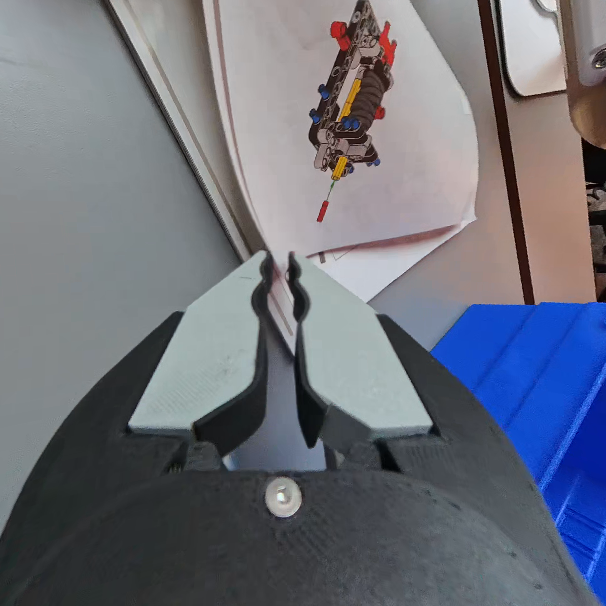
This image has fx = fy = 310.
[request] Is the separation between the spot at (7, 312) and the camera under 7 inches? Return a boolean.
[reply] true
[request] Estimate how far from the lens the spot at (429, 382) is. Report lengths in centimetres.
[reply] 7.8 centimetres
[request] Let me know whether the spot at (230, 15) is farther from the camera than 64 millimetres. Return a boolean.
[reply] true
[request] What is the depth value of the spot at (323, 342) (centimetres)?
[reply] 8.7 centimetres
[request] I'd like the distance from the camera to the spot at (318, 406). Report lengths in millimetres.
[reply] 72 millimetres
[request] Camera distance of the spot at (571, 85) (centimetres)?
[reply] 23.5 centimetres
